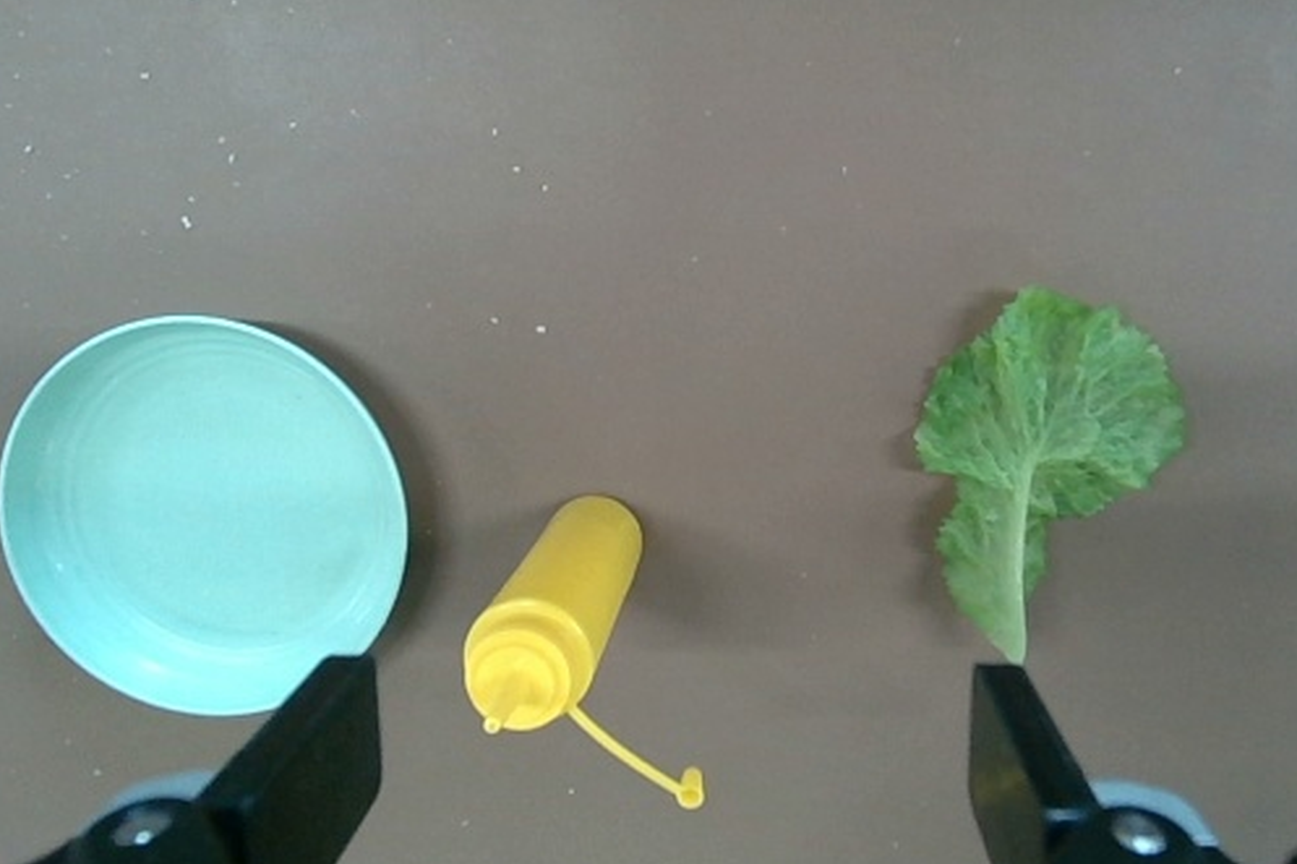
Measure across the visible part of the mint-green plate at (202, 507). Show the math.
True size ≈ 19.1 cm
Edges: (36, 614), (363, 409)
Size in pixels = √((363 − 36)² + (614 − 409)²) = 386 px
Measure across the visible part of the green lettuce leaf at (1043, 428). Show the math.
True size ≈ 14.2 cm
Edges: (944, 561), (1125, 321)
Size in pixels = √((1125 − 944)² + (561 − 321)²) = 301 px
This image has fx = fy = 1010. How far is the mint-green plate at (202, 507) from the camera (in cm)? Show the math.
Distance = focal length × true size / size in pixels = 1010 × 19.1 / 386 = 50.0 cm
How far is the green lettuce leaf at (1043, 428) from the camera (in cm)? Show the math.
Distance = focal length × true size / size in pixels = 1010 × 14.2 / 301 = 47.6 cm
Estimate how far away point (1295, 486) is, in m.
0.493
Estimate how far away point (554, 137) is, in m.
0.476
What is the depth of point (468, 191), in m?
0.481
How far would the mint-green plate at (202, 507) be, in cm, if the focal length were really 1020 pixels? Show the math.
Distance = focal length × true size / size in pixels = 1020 × 19.1 / 386 = 50.5 cm
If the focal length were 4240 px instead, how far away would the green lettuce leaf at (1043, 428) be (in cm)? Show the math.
Distance = focal length × true size / size in pixels = 4240 × 14.2 / 301 = 200.0 cm
